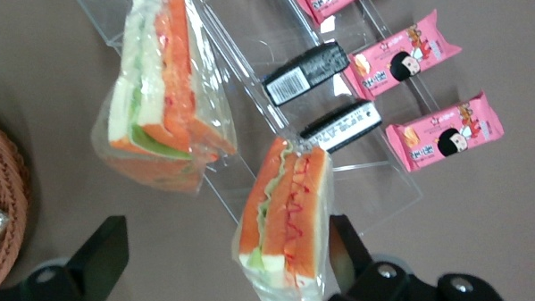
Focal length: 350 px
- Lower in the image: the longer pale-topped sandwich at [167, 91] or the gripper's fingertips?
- The gripper's fingertips
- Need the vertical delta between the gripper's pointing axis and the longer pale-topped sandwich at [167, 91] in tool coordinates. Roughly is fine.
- 5 centimetres up
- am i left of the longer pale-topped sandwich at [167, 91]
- No
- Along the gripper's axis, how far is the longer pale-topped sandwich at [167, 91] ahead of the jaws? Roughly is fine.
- ~5 centimetres
